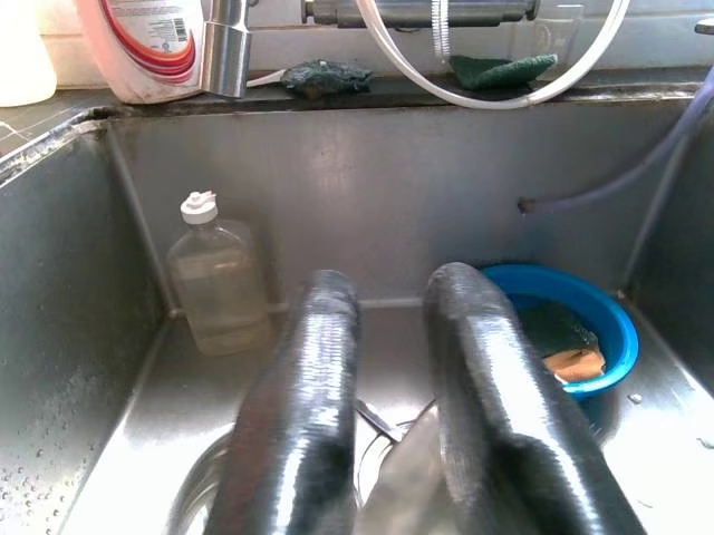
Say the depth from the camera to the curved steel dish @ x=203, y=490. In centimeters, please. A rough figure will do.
~32 centimeters
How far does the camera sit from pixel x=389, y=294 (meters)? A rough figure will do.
~0.47 meters
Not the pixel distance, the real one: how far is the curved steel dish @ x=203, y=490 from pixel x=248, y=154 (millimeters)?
~268 millimeters
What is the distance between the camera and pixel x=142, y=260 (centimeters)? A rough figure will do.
~42 centimeters
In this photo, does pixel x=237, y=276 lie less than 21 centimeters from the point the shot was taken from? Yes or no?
no
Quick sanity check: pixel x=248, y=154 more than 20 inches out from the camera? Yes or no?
no
